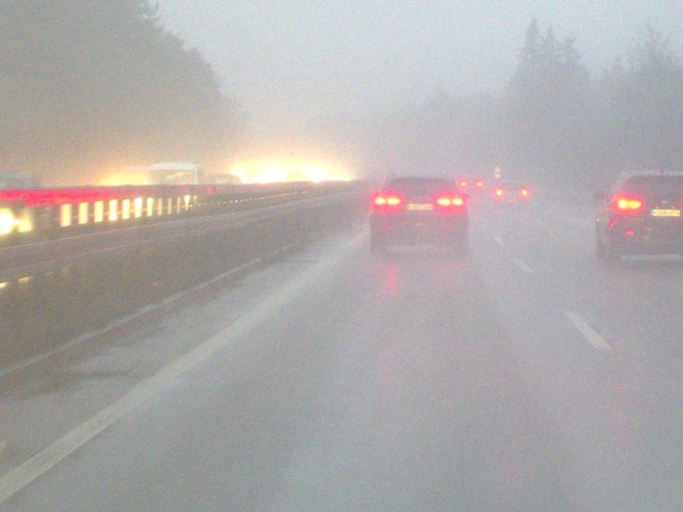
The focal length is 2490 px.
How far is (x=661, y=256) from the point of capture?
137ft

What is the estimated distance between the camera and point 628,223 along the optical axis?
1643 inches

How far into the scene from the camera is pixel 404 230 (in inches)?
1814

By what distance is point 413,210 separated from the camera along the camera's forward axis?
151ft

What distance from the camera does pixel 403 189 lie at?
151ft

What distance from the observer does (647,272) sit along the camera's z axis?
1638 inches

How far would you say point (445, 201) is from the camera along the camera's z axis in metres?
46.0

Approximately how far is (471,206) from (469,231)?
45cm

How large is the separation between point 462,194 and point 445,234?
0.80 m

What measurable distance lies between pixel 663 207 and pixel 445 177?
18.4 ft

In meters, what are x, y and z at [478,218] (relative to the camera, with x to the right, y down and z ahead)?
(2.53, -0.69, 45.96)

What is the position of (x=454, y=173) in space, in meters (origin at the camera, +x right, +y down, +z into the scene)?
(2.10, -1.52, 46.21)

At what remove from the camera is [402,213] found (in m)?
46.1

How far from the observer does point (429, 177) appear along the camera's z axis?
46.1 metres

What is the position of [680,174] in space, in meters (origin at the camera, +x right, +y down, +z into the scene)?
(5.69, -1.36, 41.58)

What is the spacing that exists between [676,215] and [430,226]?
5.97m
